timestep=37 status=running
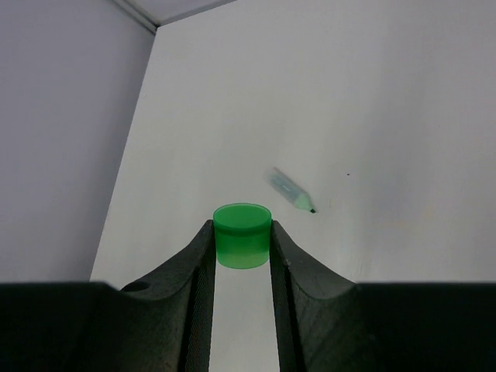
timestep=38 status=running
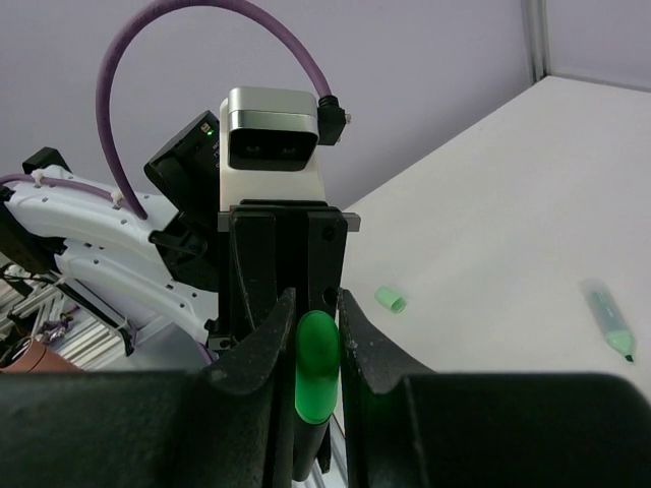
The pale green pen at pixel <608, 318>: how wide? 26 mm
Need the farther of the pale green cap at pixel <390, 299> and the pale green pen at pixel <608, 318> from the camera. the pale green cap
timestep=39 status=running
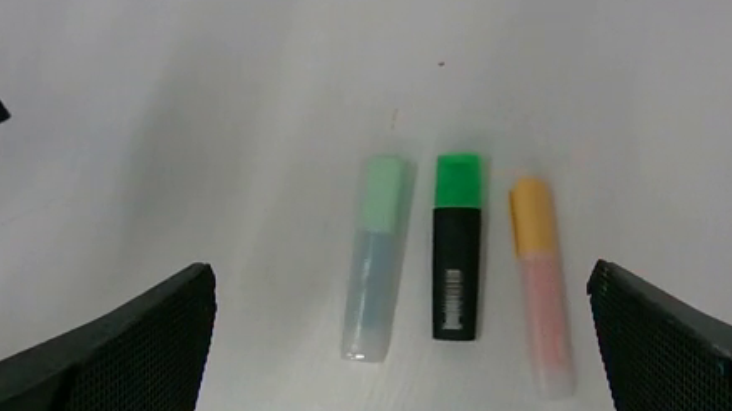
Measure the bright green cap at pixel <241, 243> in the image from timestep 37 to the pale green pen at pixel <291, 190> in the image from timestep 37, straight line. 313 mm
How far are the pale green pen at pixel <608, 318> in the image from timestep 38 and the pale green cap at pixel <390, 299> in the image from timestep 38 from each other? 250 mm
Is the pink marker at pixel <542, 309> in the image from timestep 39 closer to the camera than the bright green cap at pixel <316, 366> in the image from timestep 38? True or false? false
